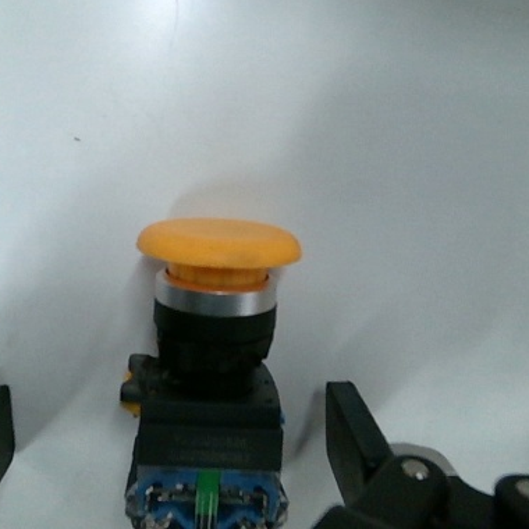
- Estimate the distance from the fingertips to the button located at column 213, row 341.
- 41 mm
